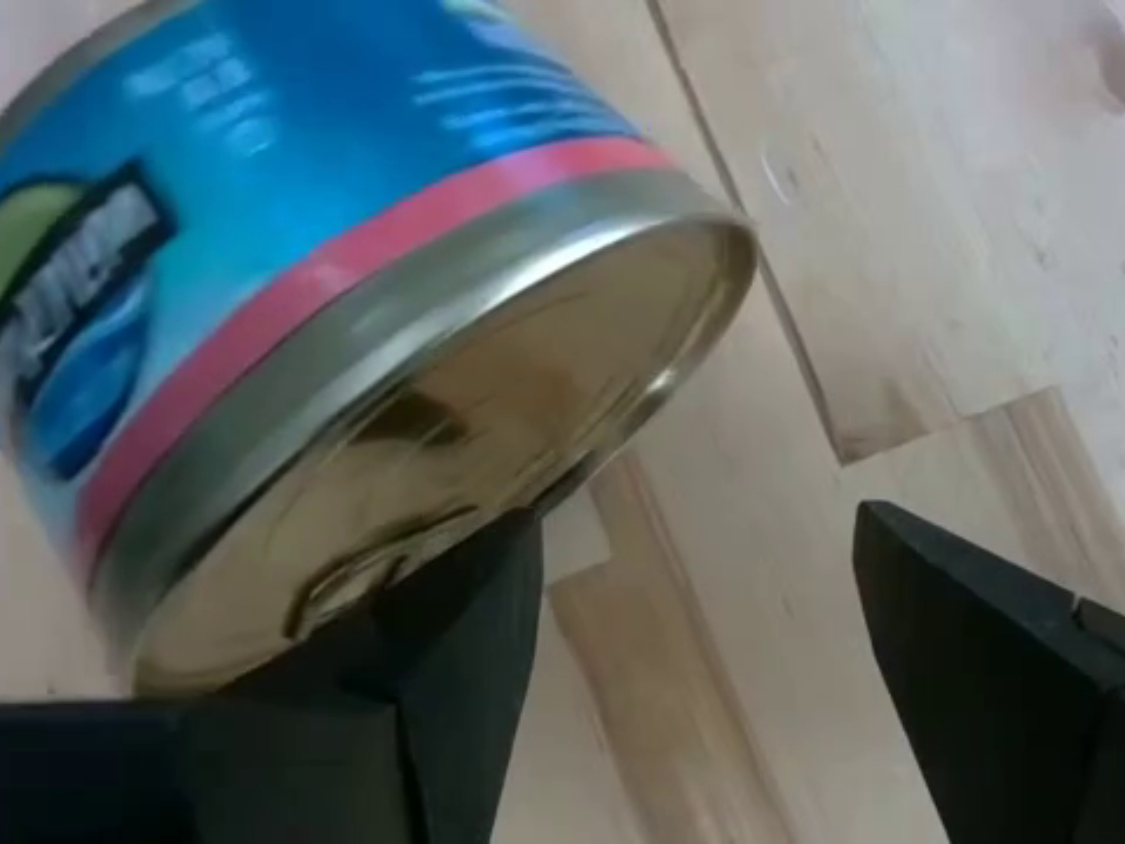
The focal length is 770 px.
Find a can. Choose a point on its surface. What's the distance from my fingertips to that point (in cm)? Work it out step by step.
Where the fingertips would meet: at (717, 548), depth ≈ 10.9 cm
Can: at (343, 280), depth ≈ 5.7 cm
Forward = object depth − fingertip depth = 5.7 − 10.9 = -5.2 cm
Right of the fingertips ≈ -3.3 cm
Down from the fingertips ≈ -2.9 cm
Straight-line distance = √(forward² + right² + down²) = √((-5.2)² + (-3.3)² + (-2.9)²) = 6.8 cm
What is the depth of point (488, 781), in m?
0.082
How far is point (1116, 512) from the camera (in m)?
0.138
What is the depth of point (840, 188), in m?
0.146
